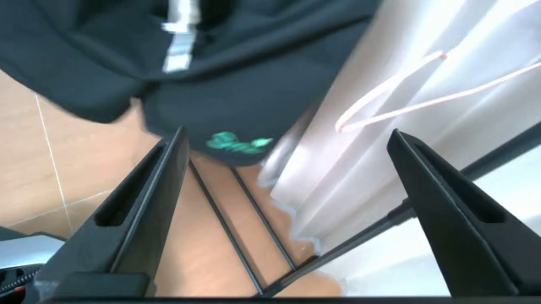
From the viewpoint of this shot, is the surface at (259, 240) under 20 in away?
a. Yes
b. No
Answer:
b
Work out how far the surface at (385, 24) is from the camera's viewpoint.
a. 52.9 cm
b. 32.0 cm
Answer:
a
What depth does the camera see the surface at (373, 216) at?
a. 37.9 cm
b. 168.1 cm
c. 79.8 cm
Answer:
c
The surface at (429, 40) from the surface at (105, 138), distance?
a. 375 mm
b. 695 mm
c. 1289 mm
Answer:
c
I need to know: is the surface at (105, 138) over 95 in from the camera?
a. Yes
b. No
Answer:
b
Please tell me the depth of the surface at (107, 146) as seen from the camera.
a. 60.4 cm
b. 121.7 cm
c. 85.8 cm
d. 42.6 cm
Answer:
b
